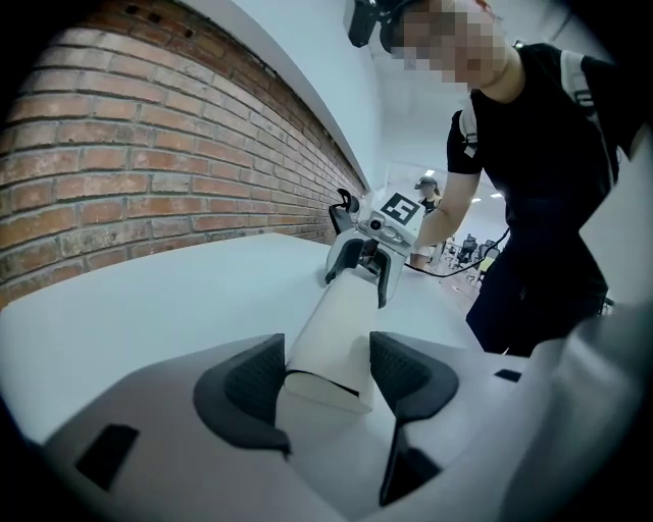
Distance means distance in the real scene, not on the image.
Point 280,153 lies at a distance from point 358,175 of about 1732 millimeters.
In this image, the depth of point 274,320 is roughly 159 millimeters.
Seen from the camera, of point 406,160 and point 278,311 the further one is point 406,160.
